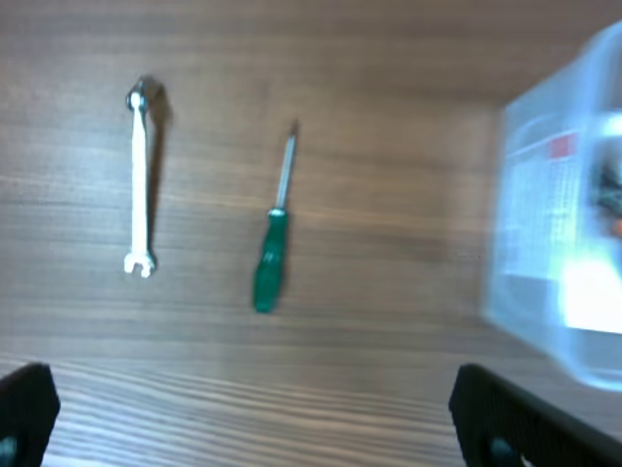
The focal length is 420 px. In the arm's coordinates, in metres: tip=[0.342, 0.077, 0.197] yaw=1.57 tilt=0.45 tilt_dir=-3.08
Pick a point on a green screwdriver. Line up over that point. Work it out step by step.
Green screwdriver: at (270, 267)
Going straight down, the gripper lands at: (265, 282)
Gap right in the image ≈ 0.003 m
Gap up in the image ≈ 0.010 m
Image right, in the arm's axes = (cos(yaw), sin(yaw)) = (cos(1.57), sin(1.57)) = (0.001, 1.000)
Image up, in the arm's axes = (-sin(yaw), cos(yaw)) = (-1.000, 0.001)
Move = gap right × image right + gap up × image up = 0.003 × (0.001, 1.000) + 0.010 × (-1.000, 0.001) = (-0.010, 0.003) m
New position = tip + move = (0.342, 0.077) + (-0.010, 0.003) = (0.332, 0.080) m
Distance to move = √((-0.010)² + 0.003²) = 0.010 m
Lined up to begin with (within 0.02 m)? 0.010 < 0.02, so yes
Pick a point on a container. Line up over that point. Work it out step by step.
Container: at (607, 296)
Going straight down, the gripper lands at: (265, 282)
Gap right in the image ≈ 0.247 m
Gap up in the image ≈ -0.010 m
Image right, in the arm's axes = (cos(yaw), sin(yaw)) = (cos(1.57), sin(1.57)) = (0.001, 1.000)
Image up, in the arm's axes = (-sin(yaw), cos(yaw)) = (-1.000, 0.001)
Move = gap right × image right + gap up × image up = 0.247 × (0.001, 1.000) + (-0.010) × (-1.000, 0.001) = (0.010, 0.247) m
New position = tip + move = (0.342, 0.077) + (0.010, 0.247) = (0.352, 0.324) m
Distance to move = √(0.010² + 0.247²) = 0.247 m
Lined up to begin with (within 0.02 m)? 0.247 ≥ 0.02, so no
